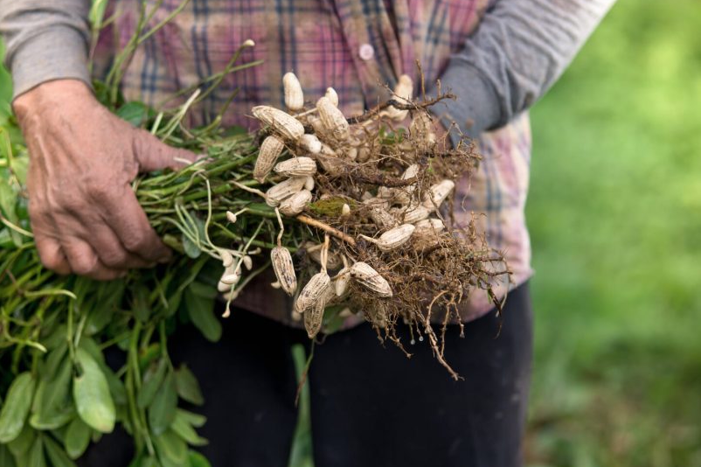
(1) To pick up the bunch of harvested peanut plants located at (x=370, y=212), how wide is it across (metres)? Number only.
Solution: 0.28
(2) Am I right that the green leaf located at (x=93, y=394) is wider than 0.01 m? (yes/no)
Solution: Yes.
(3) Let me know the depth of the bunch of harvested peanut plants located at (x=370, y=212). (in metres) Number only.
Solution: 1.10
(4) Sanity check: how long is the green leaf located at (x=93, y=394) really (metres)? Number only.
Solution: 0.08
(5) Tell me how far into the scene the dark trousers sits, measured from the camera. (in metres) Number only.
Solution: 1.26
